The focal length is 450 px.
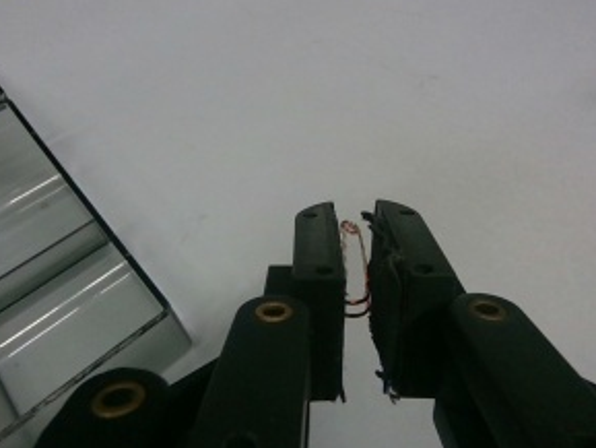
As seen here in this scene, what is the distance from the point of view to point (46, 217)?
20.4 cm

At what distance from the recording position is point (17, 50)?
272 mm

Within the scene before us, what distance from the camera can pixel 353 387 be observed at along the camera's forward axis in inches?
6.42

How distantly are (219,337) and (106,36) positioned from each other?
209 mm

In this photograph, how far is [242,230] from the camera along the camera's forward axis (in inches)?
7.91

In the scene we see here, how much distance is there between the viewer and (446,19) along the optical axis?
28.0cm

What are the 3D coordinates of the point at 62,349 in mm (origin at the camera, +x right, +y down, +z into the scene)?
(-89, 48, 172)

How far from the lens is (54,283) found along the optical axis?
0.610 feet

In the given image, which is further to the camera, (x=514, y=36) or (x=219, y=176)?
(x=514, y=36)

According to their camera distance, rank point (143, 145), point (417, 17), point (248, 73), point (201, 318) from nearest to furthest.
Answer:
point (201, 318) → point (143, 145) → point (248, 73) → point (417, 17)

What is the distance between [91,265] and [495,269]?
17.0cm

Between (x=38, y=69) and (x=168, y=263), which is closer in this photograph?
(x=168, y=263)

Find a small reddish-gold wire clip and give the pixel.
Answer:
(353, 269)

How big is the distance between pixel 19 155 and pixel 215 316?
135 millimetres

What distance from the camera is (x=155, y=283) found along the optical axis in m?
0.19

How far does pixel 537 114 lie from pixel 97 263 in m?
0.23

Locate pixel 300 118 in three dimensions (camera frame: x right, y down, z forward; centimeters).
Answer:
(0.1, -5.5, 23.6)

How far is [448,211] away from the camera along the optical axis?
0.20 metres
